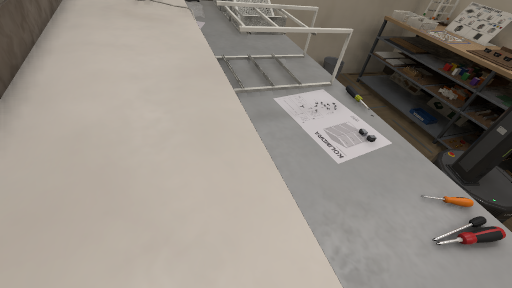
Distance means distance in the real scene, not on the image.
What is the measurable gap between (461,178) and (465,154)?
16.1cm

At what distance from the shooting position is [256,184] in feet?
1.170

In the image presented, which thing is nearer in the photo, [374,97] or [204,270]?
[204,270]

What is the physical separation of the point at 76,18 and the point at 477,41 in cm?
308.8

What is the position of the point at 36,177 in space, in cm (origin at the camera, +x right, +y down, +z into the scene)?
(-28.3, 4.3, 31.5)

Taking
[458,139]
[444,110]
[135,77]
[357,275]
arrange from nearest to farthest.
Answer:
[135,77] → [357,275] → [458,139] → [444,110]

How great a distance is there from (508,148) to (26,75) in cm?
209.8

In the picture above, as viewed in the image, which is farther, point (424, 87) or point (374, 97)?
point (374, 97)

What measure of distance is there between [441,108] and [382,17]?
4.095 feet

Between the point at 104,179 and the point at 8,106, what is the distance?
246mm

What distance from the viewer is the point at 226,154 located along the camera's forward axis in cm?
39.3

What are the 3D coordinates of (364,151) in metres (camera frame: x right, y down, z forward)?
(0.398, 0.027, 0.894)

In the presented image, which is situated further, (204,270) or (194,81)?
(194,81)

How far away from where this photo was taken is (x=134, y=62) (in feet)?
1.874

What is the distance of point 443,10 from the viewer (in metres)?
2.690

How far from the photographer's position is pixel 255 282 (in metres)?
0.260

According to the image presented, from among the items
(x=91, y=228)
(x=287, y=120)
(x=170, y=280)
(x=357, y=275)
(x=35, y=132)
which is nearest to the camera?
(x=170, y=280)

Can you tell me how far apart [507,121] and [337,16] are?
1.887 metres

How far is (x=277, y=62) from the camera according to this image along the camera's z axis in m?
1.369

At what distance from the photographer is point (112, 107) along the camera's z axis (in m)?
0.439

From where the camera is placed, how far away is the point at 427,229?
0.680 m

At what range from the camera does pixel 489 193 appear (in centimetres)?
157.2

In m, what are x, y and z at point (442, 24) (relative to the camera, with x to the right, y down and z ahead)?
(2.026, -1.298, 2.648)
